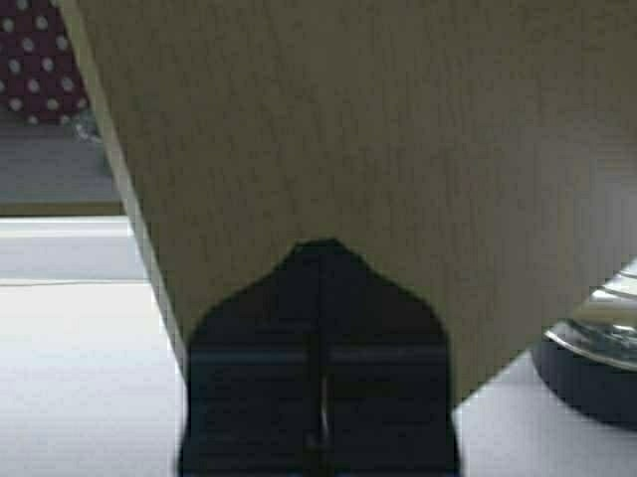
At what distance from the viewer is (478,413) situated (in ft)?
2.555
